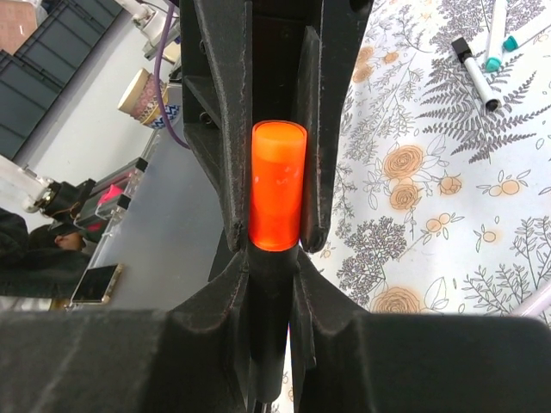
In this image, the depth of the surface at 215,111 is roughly 13.7 cm.
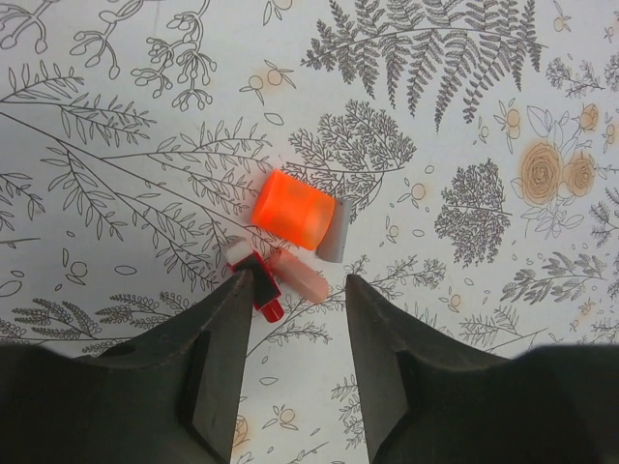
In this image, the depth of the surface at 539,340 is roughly 26.1 cm.
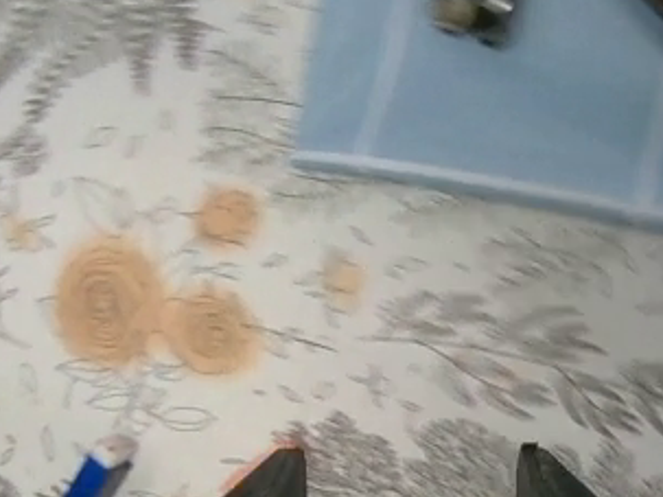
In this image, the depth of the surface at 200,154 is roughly 29.4 cm.
